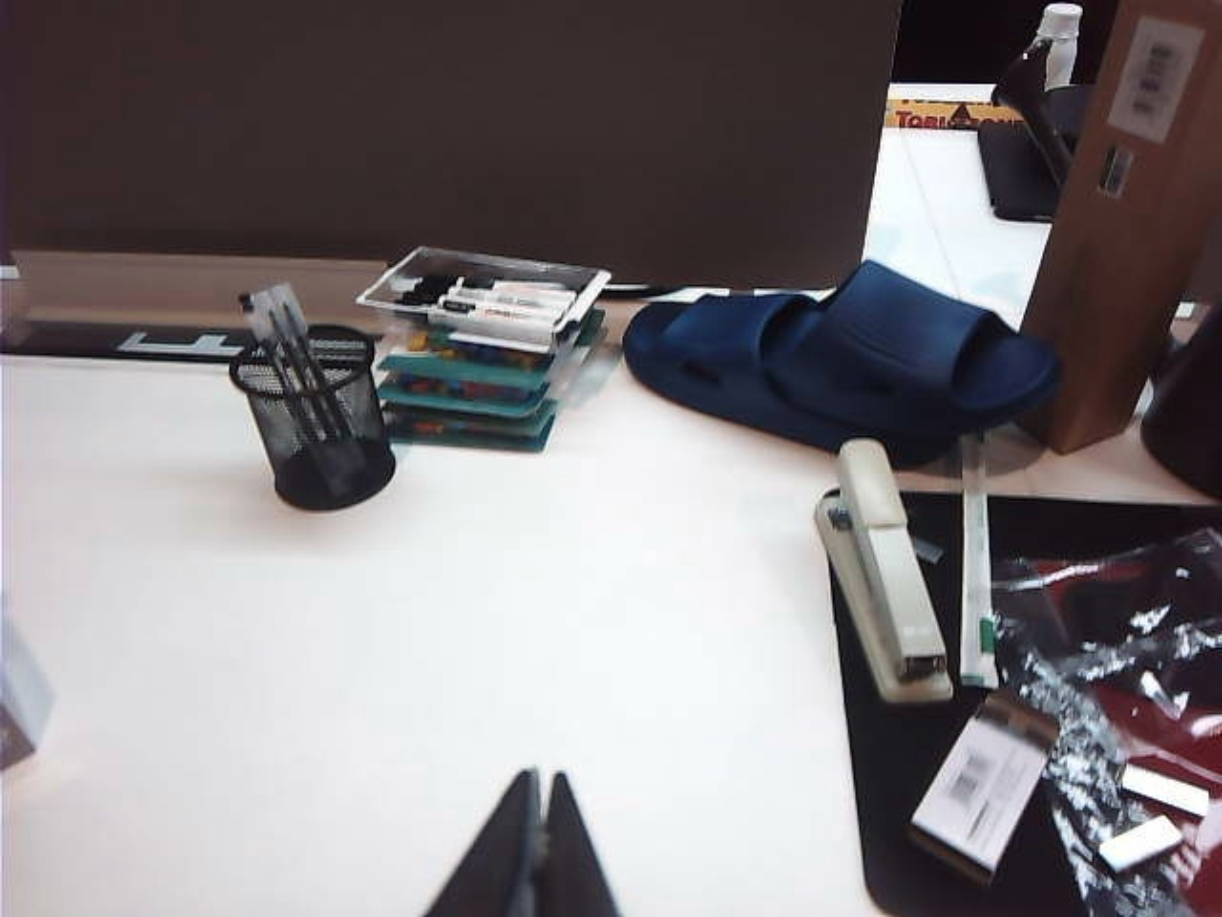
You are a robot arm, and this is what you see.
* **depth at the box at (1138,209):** 52 centimeters.
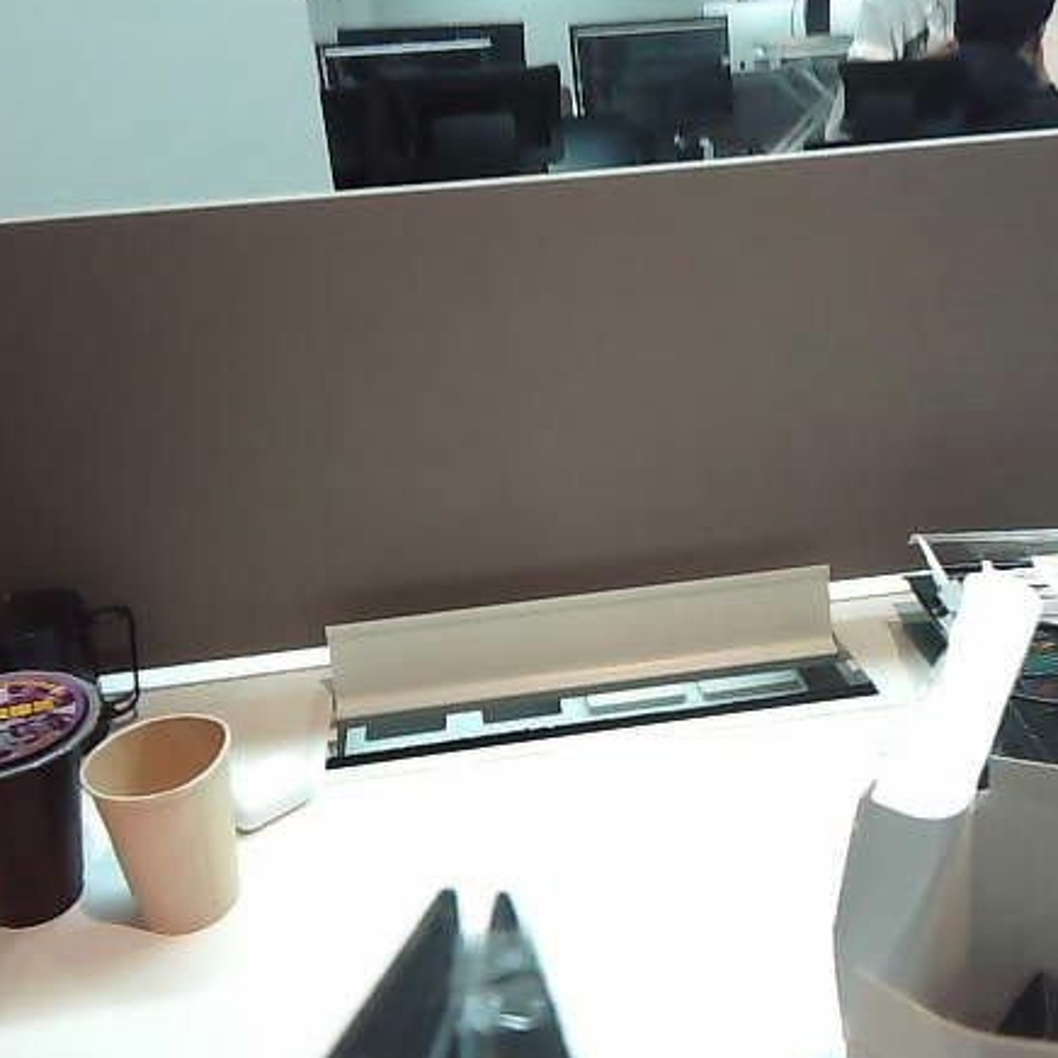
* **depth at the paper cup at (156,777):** 60 centimeters.
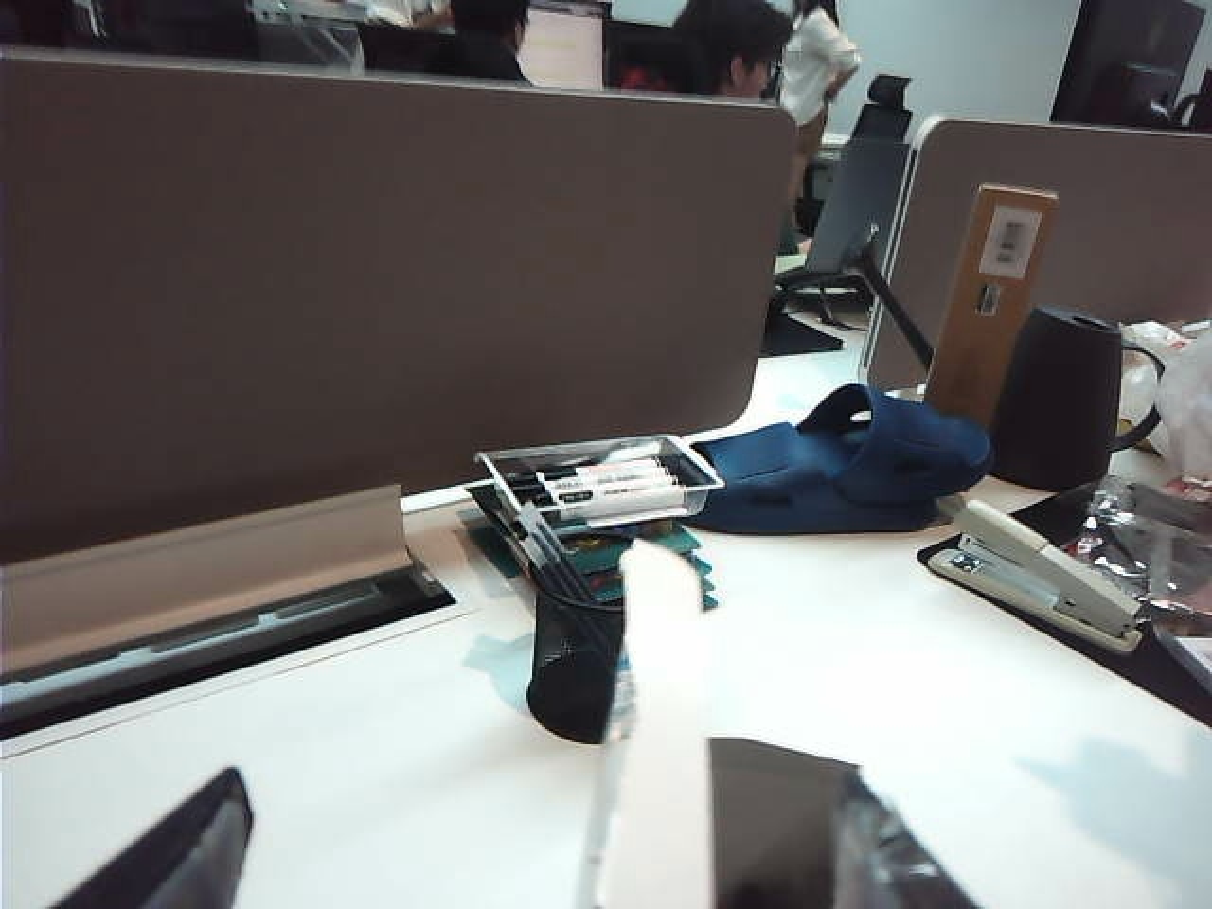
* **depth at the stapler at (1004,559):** 71 centimeters.
